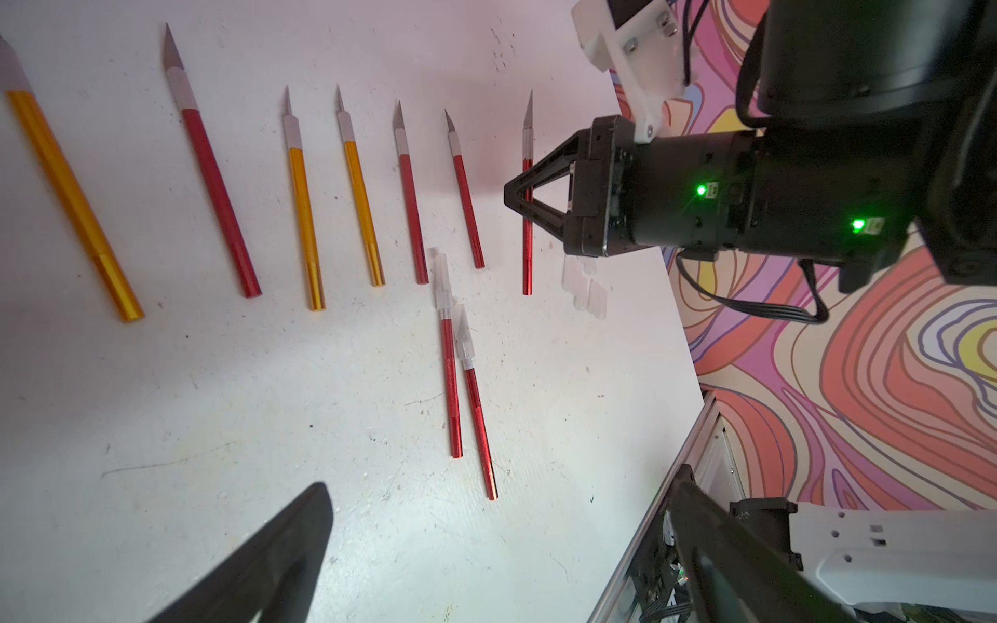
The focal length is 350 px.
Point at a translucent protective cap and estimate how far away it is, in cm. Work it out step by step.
Pixel: (441, 275)
Endpoints: (438, 253), (445, 309)
Apparent size = sqrt((445 - 438)^2 + (309 - 253)^2) = 56 px
True size: about 4.1 cm
Depth = focal length * true size / apparent size = 350 * 4.1 / 56 = 25.6 cm
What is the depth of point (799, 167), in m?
0.159
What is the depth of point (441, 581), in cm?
22.9
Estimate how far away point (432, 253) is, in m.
0.272
